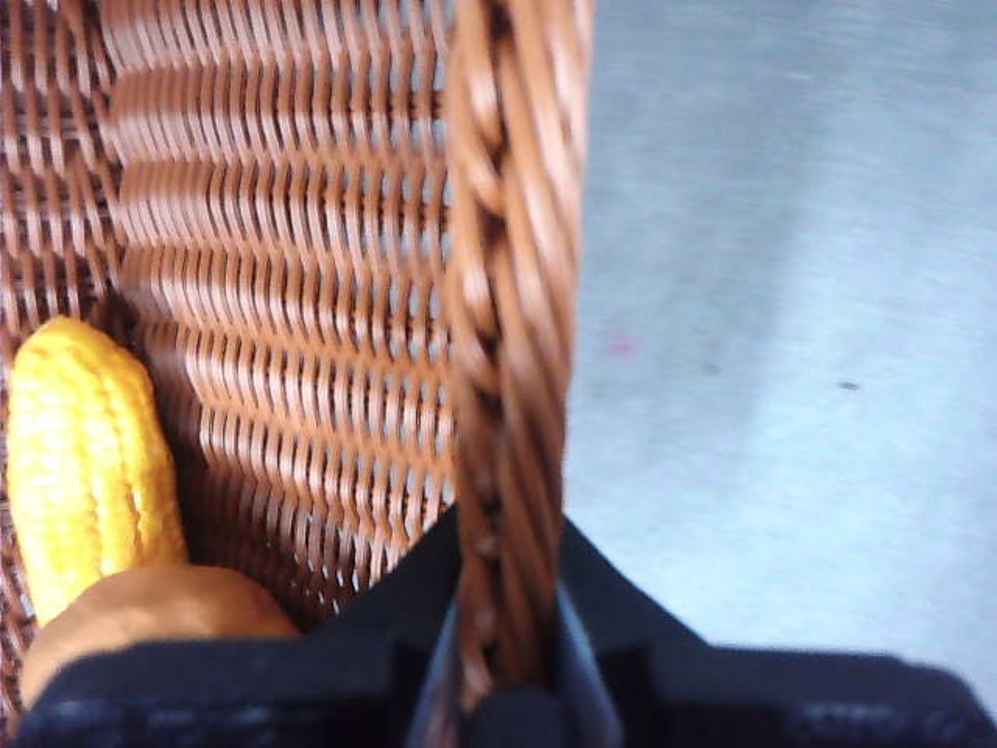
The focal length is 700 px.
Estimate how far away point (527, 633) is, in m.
0.095
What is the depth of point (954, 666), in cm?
30.5
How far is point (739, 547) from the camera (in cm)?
30.3
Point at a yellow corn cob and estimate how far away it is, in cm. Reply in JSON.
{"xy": [91, 490], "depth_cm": 19.1}
